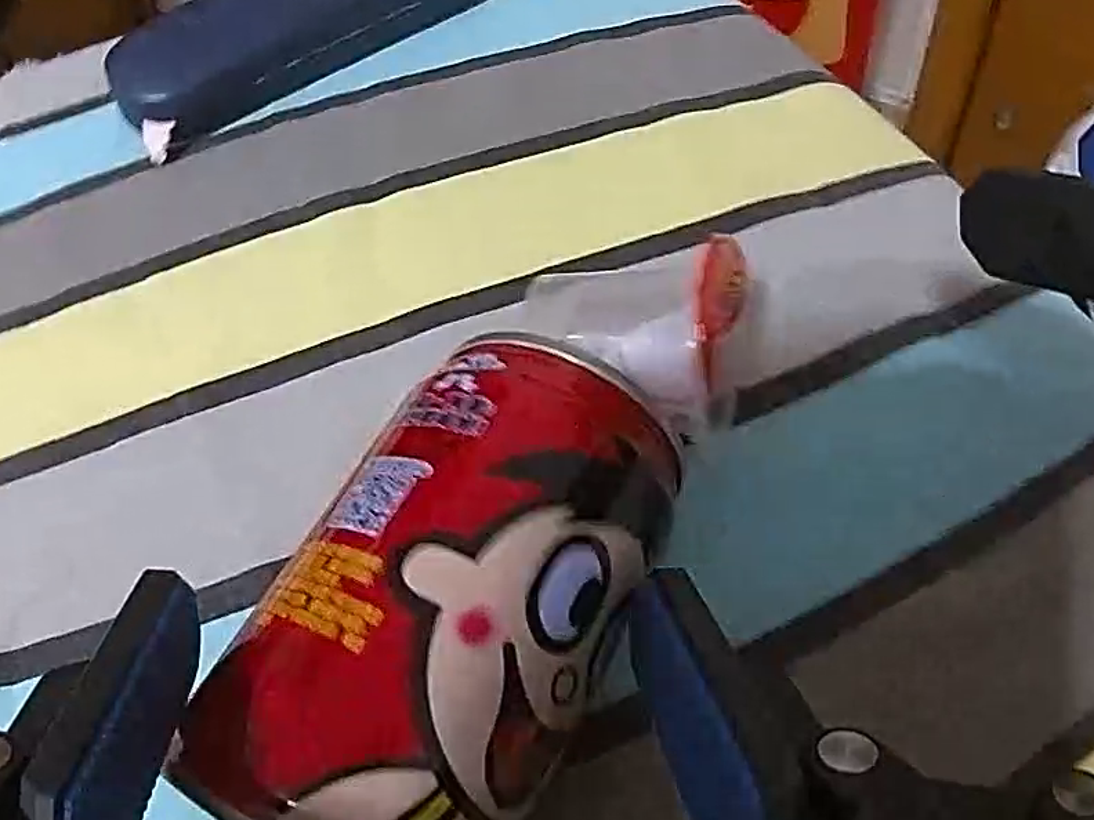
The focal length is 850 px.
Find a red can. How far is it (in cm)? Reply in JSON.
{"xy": [397, 700], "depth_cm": 10.0}
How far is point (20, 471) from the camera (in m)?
0.18
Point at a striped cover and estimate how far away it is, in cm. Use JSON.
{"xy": [51, 363], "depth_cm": 20.3}
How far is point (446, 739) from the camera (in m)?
0.10
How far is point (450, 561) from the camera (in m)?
0.11
